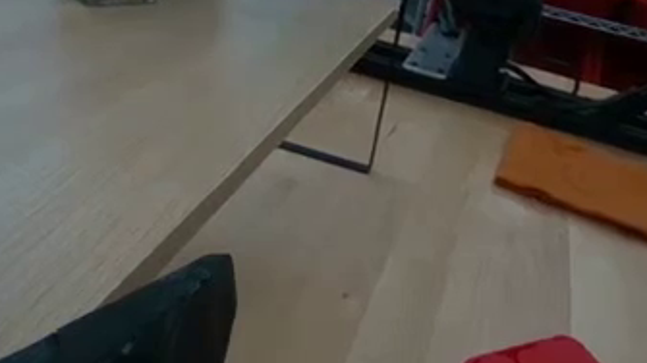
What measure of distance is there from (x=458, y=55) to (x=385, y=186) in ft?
0.824

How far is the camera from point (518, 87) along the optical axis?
2.285 feet

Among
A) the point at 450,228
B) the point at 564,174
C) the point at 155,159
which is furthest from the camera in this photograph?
the point at 564,174

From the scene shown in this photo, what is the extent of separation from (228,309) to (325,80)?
0.714ft

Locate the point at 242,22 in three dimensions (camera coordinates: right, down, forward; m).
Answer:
(-0.045, -0.090, 0.359)

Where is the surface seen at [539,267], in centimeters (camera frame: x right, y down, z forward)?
(16.0, 6.4, 44.8)

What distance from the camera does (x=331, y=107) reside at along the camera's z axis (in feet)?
2.057

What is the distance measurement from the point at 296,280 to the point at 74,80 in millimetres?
192

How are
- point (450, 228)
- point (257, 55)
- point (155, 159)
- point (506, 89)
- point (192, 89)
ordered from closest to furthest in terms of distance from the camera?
1. point (155, 159)
2. point (192, 89)
3. point (257, 55)
4. point (450, 228)
5. point (506, 89)

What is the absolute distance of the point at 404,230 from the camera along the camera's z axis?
46.6 centimetres

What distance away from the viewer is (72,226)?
0.191 m

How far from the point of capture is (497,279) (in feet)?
1.414

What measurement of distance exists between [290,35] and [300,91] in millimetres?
73

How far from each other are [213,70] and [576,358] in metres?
0.207

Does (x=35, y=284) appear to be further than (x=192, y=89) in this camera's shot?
No

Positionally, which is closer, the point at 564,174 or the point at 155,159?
the point at 155,159

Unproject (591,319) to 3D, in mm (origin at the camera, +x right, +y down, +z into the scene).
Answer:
(181, 94, 404)

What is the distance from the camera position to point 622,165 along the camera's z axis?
0.591 metres

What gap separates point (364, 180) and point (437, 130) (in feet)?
0.450

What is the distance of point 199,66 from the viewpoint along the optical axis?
29.9 centimetres

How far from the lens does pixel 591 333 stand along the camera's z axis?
393 millimetres

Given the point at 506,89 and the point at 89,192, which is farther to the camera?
the point at 506,89

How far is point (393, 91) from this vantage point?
2.235 ft
